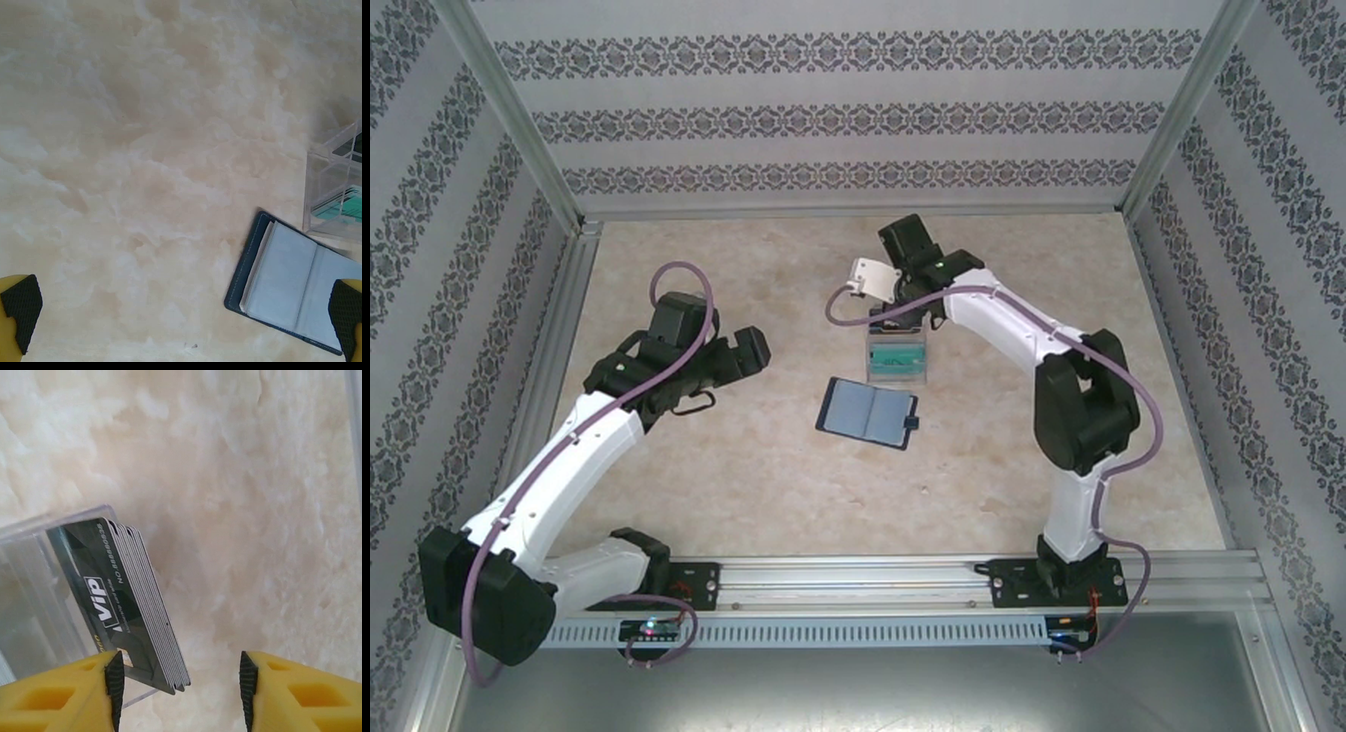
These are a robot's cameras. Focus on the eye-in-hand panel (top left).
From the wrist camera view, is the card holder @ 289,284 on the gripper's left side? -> No.
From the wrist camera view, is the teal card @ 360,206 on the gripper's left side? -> No.
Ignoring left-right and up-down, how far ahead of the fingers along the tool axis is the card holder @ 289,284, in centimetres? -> The card holder @ 289,284 lies ahead of the gripper tips, along the gripper axis, by 15.8 cm.
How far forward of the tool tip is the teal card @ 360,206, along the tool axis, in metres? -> Along the gripper's pointing direction, the teal card @ 360,206 lies ahead of the fingertips by 0.199 m.
